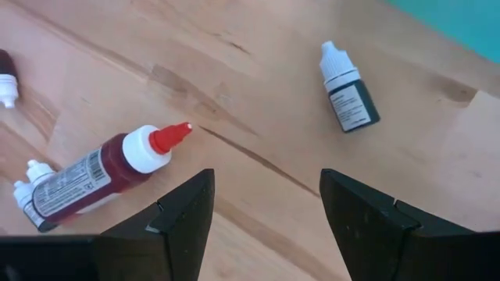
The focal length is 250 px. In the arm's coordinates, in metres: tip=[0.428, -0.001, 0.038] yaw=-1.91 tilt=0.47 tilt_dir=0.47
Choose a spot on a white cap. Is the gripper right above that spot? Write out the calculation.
White cap: pixel (339, 70)
Where the gripper would land: (293, 168)
Offset right in the picture ≈ 0.025 m
Offset up in the picture ≈ 0.053 m
Picture right, in the arm's axes = (cos(yaw), sin(yaw)) = (cos(-1.91), sin(-1.91)) = (-0.333, -0.943)
Picture up, in the arm's axes = (-sin(yaw), cos(yaw)) = (0.943, -0.333)
Move = offset right * picture right + offset up * picture up = 0.025 * (-0.333, -0.943) + 0.053 * (0.943, -0.333) = (0.042, -0.041) m
Goal = tip + move = (0.428, -0.001) + (0.042, -0.041) = (0.470, -0.042) m
Distance to move = sqrt(0.042^2 + (-0.041)^2) = 0.059 m
Lined up (within 0.02 m)? 0.059 >= 0.02, so no
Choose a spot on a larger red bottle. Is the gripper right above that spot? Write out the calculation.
Larger red bottle: pixel (119, 166)
Where the gripper would land: (293, 168)
Offset right in the picture ≈ -0.098 m
Offset up in the picture ≈ 0.001 m
Picture right, in the arm's axes = (cos(yaw), sin(yaw)) = (cos(-1.91), sin(-1.91)) = (-0.333, -0.943)
Picture up, in the arm's axes = (-sin(yaw), cos(yaw)) = (0.943, -0.333)
Move = offset right * picture right + offset up * picture up = -0.098 * (-0.333, -0.943) + 0.001 * (0.943, -0.333) = (0.034, 0.092) m
Goal = tip + move = (0.428, -0.001) + (0.034, 0.092) = (0.462, 0.091) m
Distance to move = sqrt(0.034^2 + 0.092^2) = 0.098 m
Lined up (within 0.02 m)? 0.098 >= 0.02, so no
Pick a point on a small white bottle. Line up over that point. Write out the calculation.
Small white bottle: pixel (41, 172)
Where the gripper would land: (293, 168)
Offset right in the picture ≈ -0.191 m
Offset up in the picture ≈ -0.011 m
Picture right, in the arm's axes = (cos(yaw), sin(yaw)) = (cos(-1.91), sin(-1.91)) = (-0.333, -0.943)
Picture up, in the arm's axes = (-sin(yaw), cos(yaw)) = (0.943, -0.333)
Move = offset right * picture right + offset up * picture up = -0.191 * (-0.333, -0.943) + (-0.011) * (0.943, -0.333) = (0.053, 0.184) m
Goal = tip + move = (0.428, -0.001) + (0.053, 0.184) = (0.481, 0.183) m
Distance to move = sqrt(0.053^2 + 0.184^2) = 0.191 m
Already lined up (within 0.02 m)? 0.191 >= 0.02, so no
